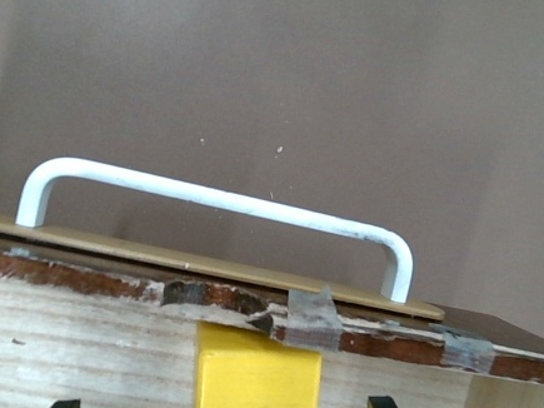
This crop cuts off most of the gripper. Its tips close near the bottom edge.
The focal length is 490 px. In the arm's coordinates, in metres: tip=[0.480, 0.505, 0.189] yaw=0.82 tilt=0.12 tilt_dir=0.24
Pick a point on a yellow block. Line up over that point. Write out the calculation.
Yellow block: pixel (258, 384)
Where the gripper would land: (222, 374)
Gap right in the picture ≈ 0.013 m
Gap up in the picture ≈ -0.005 m
Picture right, in the arm's axes = (cos(yaw), sin(yaw)) = (cos(0.82), sin(0.82)) = (0.682, 0.731)
Picture up, in the arm's axes = (-sin(yaw), cos(yaw)) = (-0.731, 0.682)
Move = gap right · picture right + gap up · picture up = 0.013 · (0.682, 0.731) + (-0.005) · (-0.731, 0.682) = (0.013, 0.006) m
New position = tip + move = (0.480, 0.505) + (0.013, 0.006) = (0.493, 0.511) m
Length of the move = √(0.013² + 0.006²) = 0.014 m
Already lined up (within 0.02 m)? 0.014 < 0.02, so yes
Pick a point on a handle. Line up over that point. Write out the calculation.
Handle: pixel (33, 205)
Where the gripper would land: (222, 374)
Gap right in the picture ≈ -0.071 m
Gap up in the picture ≈ 0.063 m
Picture right, in the arm's axes = (cos(yaw), sin(yaw)) = (cos(0.82), sin(0.82)) = (0.682, 0.731)
Picture up, in the arm's axes = (-sin(yaw), cos(yaw)) = (-0.731, 0.682)
Move = gap right · picture right + gap up · picture up = -0.071 · (0.682, 0.731) + 0.063 · (-0.731, 0.682) = (-0.094, -0.009) m
New position = tip + move = (0.480, 0.505) + (-0.094, -0.009) = (0.386, 0.496) m
Length of the move = √((-0.094)² + (-0.009)²) = 0.094 m
Already lined up (within 0.02 m)? 0.094 ≥ 0.02, so no
